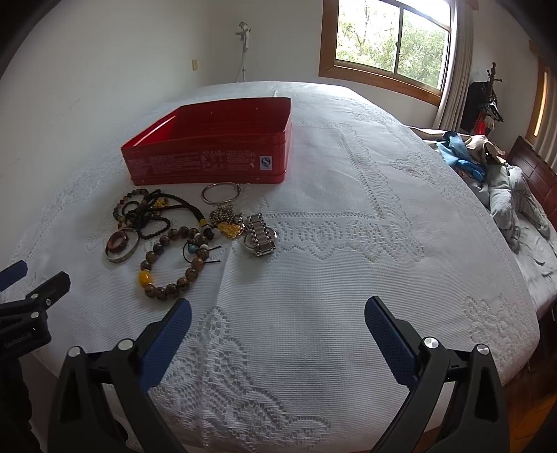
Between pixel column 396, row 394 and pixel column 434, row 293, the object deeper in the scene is pixel column 434, row 293.
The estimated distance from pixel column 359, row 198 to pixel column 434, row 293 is 5.7 inches.
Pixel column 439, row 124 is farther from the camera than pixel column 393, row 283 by 57.8 inches.
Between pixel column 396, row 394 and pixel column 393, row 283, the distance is 3.8 inches.
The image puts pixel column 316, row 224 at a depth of 8.6 inches.
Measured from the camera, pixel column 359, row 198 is 9.8 inches away.
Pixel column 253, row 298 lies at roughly 6.4 inches from the camera.
